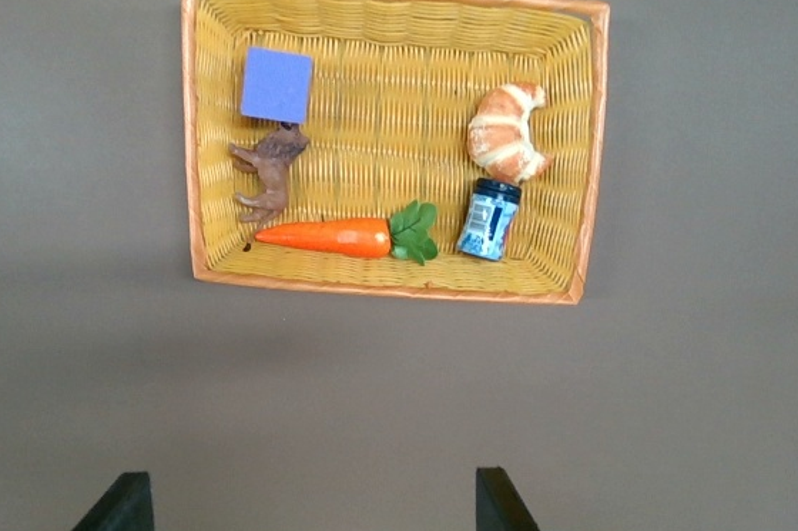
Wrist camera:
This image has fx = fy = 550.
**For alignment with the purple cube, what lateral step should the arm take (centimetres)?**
left: 5.4 centimeters

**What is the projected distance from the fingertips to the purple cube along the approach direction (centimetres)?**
36.8 centimeters

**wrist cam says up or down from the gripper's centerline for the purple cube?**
up

